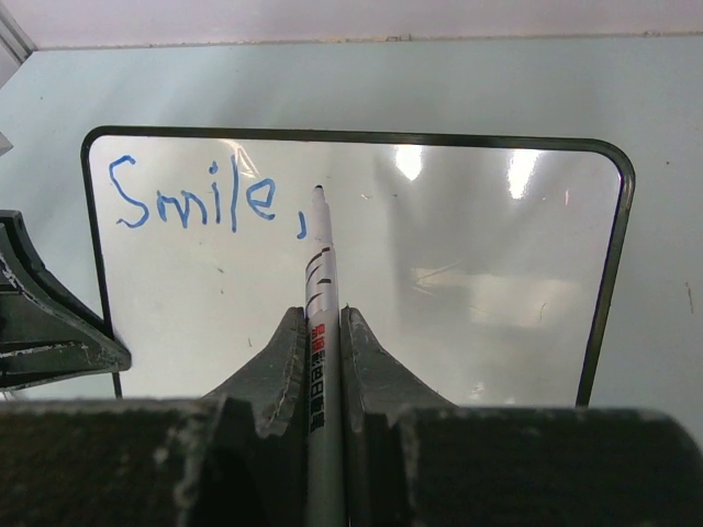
**Question:** Need depth of point (673, 292) from the camera. Round it. Reply in plain English.
**Answer:** The camera sees point (673, 292) at a depth of 35 cm.

**Question:** From point (86, 340), how far is point (51, 203)? Round it. Reply in plain English.
**Answer:** The real-world distance between point (86, 340) and point (51, 203) is approximately 31 cm.

**Question:** How much further away from here is point (86, 340) than point (568, 198)? Round it. Reply in plain English.
**Answer:** Behind point (568, 198), at a greater camera distance, sits point (86, 340), by 7 cm.

**Question:** Point (220, 67) or point (565, 135): which one is farther away from the camera? Reply in plain English.
**Answer:** Between point (220, 67) and point (565, 135), the object deeper in the scene is point (220, 67).

**Question:** From the camera, how far is point (81, 342)? Round it. Reply in plain English.
**Answer:** Point (81, 342) is at a depth of 29 cm.

**Question:** How far away does point (51, 203) sit from the point where this was shot? Round it. Reply in plain English.
**Answer:** The camera is separated from point (51, 203) by 52 cm.

